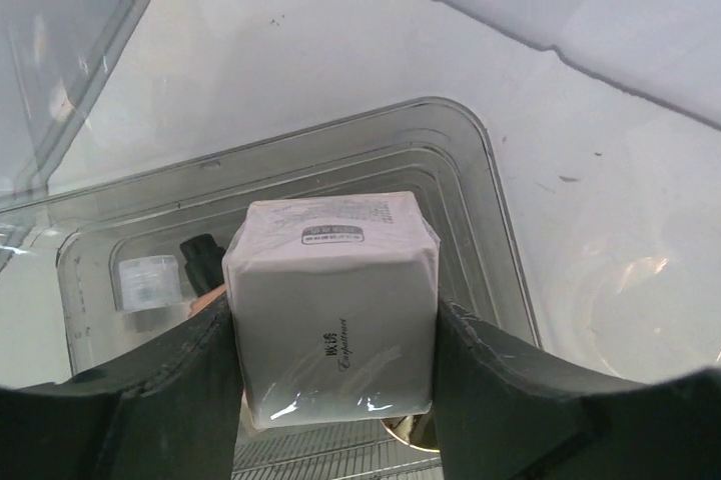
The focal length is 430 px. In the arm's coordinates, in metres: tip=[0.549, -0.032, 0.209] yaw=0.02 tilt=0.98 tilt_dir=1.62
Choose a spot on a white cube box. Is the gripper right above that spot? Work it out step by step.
White cube box: at (329, 262)
Going straight down, the gripper lands at: (338, 292)
Gap right in the image ≈ 0.000 m
Gap up in the image ≈ 0.008 m
Image right, in the arm's axes = (cos(yaw), sin(yaw)) = (cos(0.02), sin(0.02)) = (1.000, 0.020)
Image up, in the arm's axes = (-sin(yaw), cos(yaw)) = (-0.020, 1.000)
Move = gap right × image right + gap up × image up = 0.000 × (1.000, 0.020) + 0.008 × (-0.020, 1.000) = (0.000, 0.008) m
Target = tip + move = (0.549, -0.032) + (0.000, 0.008) = (0.549, -0.024) m
Length of the move = √(0.000² + 0.008²) = 0.008 m
Lined up (within 0.02 m)? 0.008 < 0.02, so yes
